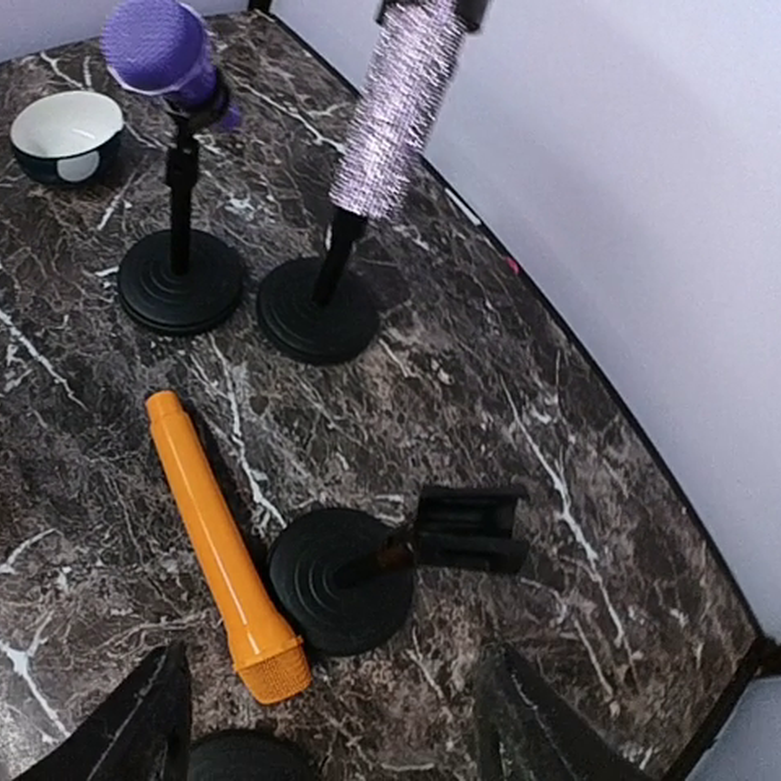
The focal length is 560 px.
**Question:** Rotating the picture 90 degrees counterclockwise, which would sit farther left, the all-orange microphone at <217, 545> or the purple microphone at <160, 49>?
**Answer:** the purple microphone

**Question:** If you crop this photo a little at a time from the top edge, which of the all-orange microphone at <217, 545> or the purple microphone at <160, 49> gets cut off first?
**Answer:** the purple microphone

